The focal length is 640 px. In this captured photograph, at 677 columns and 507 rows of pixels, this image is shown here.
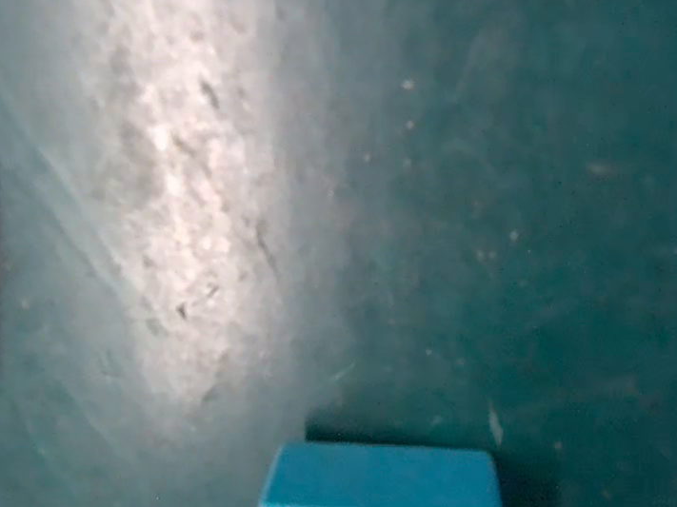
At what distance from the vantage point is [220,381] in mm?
95

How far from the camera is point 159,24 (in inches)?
3.33

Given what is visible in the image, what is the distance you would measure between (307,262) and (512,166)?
2.9 centimetres

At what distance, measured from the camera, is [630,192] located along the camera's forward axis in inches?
2.98

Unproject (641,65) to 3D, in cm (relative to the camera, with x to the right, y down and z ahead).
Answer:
(3.4, -2.0, 7.3)

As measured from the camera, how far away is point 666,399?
0.265ft

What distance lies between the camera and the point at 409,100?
80mm

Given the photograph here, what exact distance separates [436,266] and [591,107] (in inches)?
1.01

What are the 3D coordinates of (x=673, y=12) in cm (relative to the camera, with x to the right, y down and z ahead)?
(3.7, -2.5, 7.1)

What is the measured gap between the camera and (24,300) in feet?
0.324

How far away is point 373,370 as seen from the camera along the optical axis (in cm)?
8.8

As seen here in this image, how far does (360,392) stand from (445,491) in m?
0.018

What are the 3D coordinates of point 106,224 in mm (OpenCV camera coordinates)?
(-33, -4, 93)

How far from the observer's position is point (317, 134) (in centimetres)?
8.3

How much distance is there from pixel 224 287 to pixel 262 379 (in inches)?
0.54

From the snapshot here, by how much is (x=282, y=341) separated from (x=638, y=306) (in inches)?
1.86

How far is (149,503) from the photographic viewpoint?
4.05 inches
